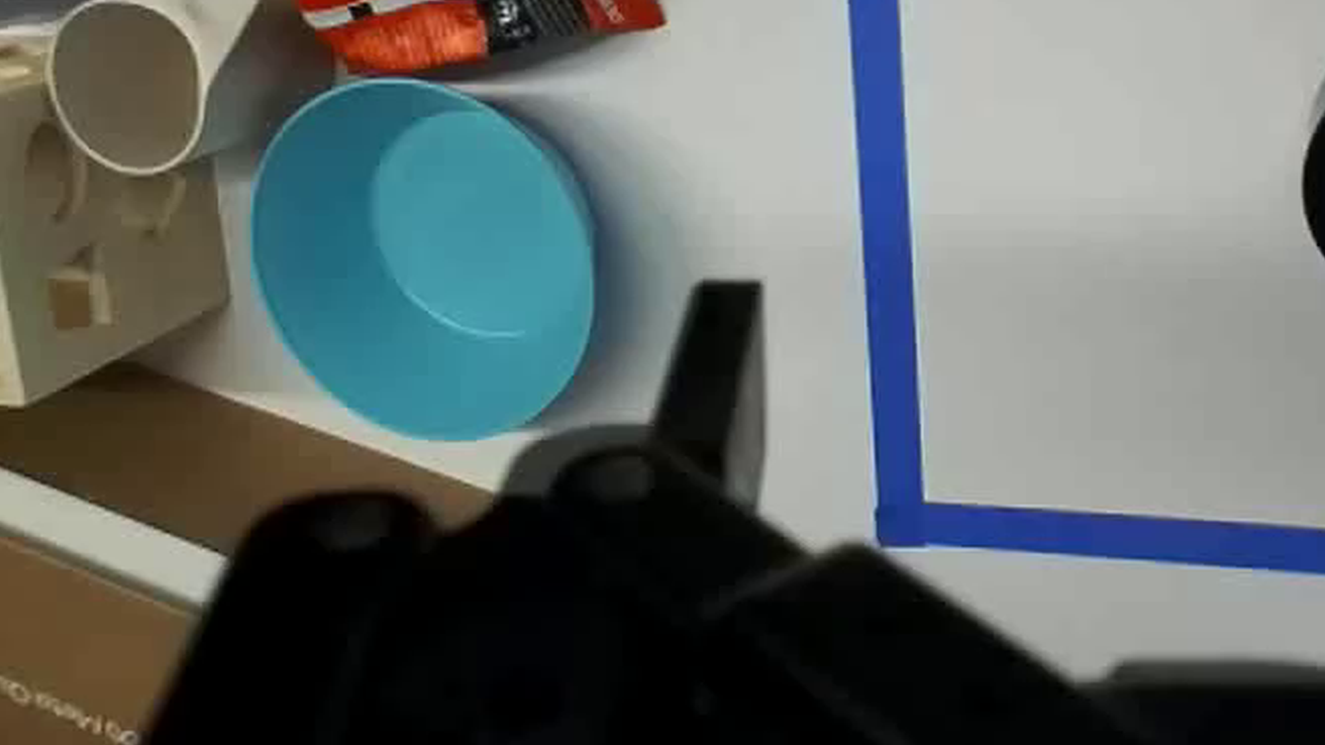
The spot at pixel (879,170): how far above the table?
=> about 0.0cm
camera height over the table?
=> about 63.5cm
